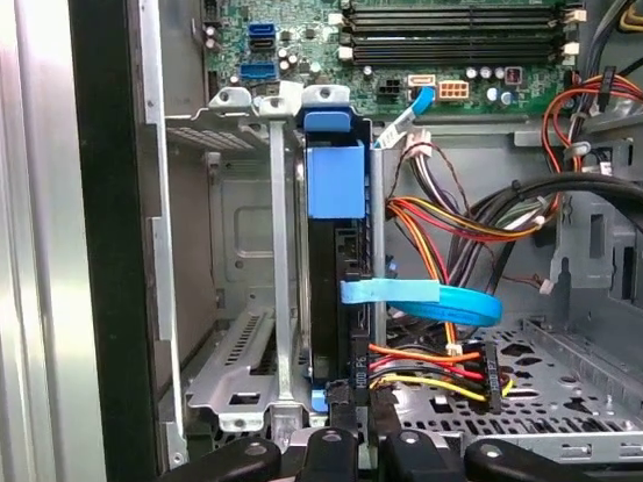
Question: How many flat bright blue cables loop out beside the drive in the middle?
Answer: One.

Question: Say the depth of the point at [18, 424]. Report lengths in inches. Round it.
Answer: 14 inches from the camera.

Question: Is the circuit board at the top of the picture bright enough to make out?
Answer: Yes, it's well lit.

Question: Of the disk near [333, 283] and the spot near [242, 361], which lies nearer to the camera?
Answer: Looks like the disk.

Question: distance between the spot near [242, 361] and the disk near [333, 283]? Report lengths in inches. Round it.
Answer: Just about 3 inches.

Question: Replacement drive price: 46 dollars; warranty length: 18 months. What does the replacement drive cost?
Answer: The replacement drive costs 46 dollars.

Question: depth from camera for the point at [228, 282]
Report lengths in inches. Round it.
Answer: About 13 inches.

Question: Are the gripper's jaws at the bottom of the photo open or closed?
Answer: The jaws look closed, or very nearly so.

